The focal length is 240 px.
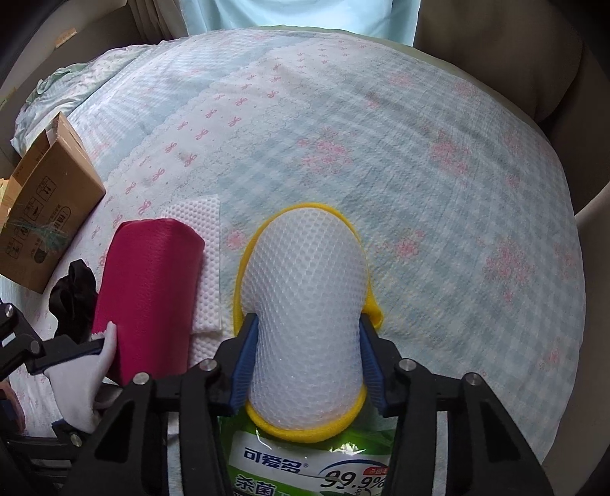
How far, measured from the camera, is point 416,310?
0.122 m

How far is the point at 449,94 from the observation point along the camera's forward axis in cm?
21.2

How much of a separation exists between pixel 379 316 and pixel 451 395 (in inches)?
2.33

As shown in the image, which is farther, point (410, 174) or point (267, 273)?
point (410, 174)

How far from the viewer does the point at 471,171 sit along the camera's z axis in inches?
6.26

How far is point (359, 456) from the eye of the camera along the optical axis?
0.246 feet

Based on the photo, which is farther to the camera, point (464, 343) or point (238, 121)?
point (238, 121)

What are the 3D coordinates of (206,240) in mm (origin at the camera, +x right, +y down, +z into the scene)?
(-66, -14, 146)

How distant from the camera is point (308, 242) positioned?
10.7 centimetres

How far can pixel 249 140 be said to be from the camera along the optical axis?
18.6 cm

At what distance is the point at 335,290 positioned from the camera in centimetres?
10.0

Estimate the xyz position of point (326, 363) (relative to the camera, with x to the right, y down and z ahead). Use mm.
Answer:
(8, 40, 86)

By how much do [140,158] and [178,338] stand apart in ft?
0.737

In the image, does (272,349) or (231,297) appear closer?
(272,349)

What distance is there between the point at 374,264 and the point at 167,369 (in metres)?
0.130

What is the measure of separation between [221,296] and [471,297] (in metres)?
0.158

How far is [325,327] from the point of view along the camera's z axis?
9.2cm

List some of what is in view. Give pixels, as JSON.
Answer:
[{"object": "green wipes pack", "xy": [305, 469]}]
